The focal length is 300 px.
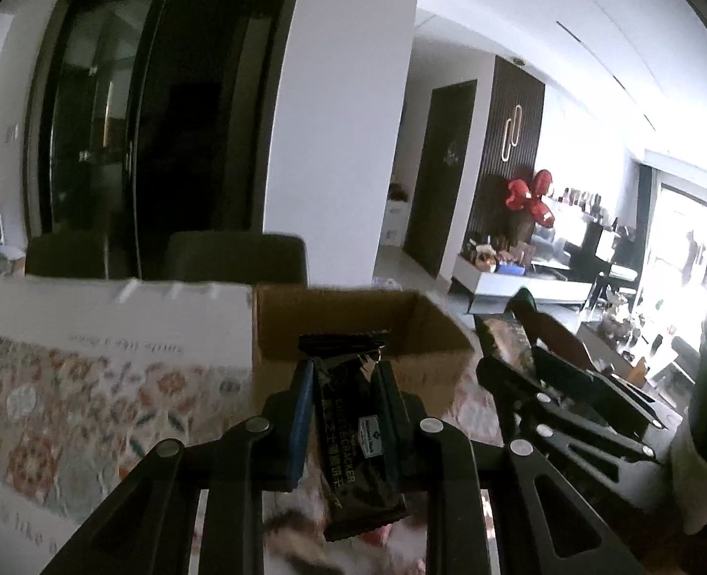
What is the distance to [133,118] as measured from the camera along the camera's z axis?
3.320ft

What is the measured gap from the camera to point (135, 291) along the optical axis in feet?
1.830

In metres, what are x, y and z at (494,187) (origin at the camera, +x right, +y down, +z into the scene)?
(1.271, -0.898, 2.370)

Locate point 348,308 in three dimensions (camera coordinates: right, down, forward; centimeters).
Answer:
(-0.7, 2.8, 39.7)

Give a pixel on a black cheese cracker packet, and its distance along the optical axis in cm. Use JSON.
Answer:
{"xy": [355, 430], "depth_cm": 10.3}

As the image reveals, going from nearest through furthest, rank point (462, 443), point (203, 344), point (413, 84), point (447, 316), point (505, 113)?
point (462, 443)
point (447, 316)
point (203, 344)
point (505, 113)
point (413, 84)

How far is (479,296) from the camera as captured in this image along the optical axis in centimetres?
236.6

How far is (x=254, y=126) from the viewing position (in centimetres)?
121.8

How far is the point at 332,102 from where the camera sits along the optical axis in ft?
3.869

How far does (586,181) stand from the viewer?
255.1 centimetres

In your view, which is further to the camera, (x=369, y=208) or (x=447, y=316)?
(x=369, y=208)

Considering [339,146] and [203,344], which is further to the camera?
[339,146]

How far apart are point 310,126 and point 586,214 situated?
325.4 cm

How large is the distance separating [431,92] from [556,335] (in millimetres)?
3468

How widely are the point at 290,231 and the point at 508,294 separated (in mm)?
1975

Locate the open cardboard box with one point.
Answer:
(415, 352)

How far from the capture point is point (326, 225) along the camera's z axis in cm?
144.6

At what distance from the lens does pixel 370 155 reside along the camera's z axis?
134.0 cm

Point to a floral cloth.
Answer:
(79,400)

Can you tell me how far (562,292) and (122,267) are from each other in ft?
12.441
